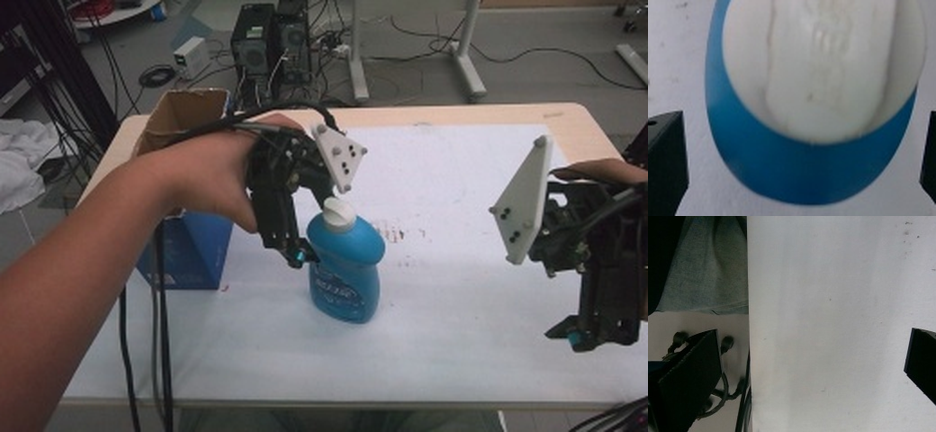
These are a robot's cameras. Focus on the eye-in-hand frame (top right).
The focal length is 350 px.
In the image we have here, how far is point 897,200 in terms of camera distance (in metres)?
0.24

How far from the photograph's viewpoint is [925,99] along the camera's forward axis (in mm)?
246

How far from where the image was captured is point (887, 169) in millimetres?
243

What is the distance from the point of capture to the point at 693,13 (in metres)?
0.24

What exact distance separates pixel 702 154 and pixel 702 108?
0.03 m

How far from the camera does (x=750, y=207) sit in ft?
0.79

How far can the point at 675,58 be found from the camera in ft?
0.80

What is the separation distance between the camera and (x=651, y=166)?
8.0 centimetres

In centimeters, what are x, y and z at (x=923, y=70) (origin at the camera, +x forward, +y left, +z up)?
(24.7, -9.2, 2.6)

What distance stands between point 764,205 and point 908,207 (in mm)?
101

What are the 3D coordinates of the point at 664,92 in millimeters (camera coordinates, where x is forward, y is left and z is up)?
(242, 91, 11)

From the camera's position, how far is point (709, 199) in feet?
0.79

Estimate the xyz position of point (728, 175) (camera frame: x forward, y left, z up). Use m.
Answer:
(0.241, 0.045, -0.048)

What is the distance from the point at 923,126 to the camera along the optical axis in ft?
0.81
